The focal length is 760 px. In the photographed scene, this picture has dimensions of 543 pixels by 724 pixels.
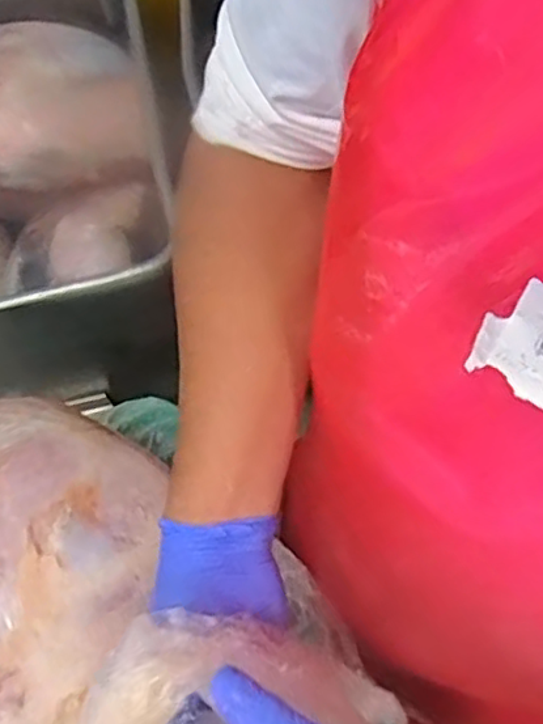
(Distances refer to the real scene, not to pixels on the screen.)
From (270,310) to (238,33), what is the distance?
0.479 feet

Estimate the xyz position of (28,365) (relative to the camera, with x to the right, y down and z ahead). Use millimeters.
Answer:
(-353, 6, 1082)

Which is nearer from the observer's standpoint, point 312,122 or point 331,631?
point 312,122

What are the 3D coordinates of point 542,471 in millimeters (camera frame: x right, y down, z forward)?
(97, 39, 280)

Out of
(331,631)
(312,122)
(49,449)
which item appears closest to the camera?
(312,122)

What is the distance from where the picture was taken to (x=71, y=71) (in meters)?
1.081

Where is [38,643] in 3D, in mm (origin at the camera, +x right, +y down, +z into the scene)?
(-149, 179, 481)

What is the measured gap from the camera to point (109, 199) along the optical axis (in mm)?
1137

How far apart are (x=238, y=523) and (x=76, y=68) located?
2.870ft

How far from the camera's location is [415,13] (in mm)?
236

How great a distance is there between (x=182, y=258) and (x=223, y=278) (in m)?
0.028

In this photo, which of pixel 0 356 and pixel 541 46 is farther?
pixel 0 356

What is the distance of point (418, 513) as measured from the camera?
378mm

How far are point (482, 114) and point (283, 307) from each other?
0.693 ft

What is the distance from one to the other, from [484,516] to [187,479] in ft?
0.572

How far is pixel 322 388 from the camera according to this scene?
0.415m

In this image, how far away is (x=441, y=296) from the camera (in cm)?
27.5

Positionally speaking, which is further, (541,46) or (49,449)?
(49,449)

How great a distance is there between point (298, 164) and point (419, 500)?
0.187 meters

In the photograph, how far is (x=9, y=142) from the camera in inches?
42.67

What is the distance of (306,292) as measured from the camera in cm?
42.8

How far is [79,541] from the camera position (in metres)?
0.520

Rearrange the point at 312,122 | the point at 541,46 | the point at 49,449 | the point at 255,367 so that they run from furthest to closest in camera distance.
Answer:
the point at 49,449 > the point at 255,367 > the point at 312,122 > the point at 541,46
